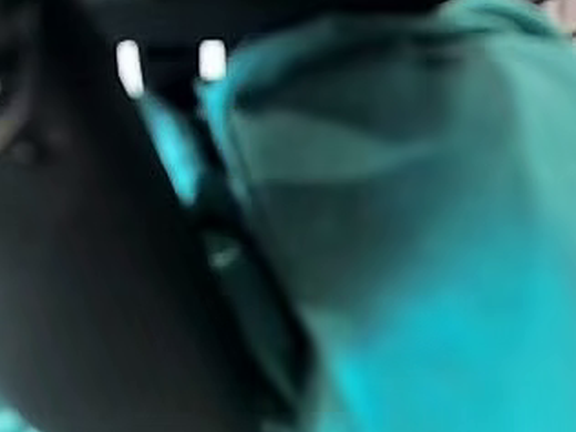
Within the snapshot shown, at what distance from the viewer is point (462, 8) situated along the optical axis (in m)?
0.100

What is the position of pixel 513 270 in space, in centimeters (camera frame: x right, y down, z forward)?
(3.5, 0.8, 9.0)

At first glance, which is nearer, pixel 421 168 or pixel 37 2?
pixel 37 2

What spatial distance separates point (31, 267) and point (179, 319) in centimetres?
2.1

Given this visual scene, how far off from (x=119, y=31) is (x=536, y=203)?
71 mm

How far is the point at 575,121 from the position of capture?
97mm

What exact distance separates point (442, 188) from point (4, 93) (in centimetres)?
6.8

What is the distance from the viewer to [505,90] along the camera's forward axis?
9.6cm

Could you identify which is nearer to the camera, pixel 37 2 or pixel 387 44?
pixel 37 2

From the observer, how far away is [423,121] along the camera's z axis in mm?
96

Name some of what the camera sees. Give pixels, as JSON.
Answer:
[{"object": "teal cloth", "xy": [525, 277]}]

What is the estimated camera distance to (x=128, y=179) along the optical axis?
0.224ft

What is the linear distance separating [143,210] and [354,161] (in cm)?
4.1

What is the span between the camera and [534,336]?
0.288ft

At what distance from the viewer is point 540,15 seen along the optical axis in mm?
108

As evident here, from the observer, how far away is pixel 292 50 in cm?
9.6

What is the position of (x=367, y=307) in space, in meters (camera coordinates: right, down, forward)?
(0.012, 0.014, 0.091)
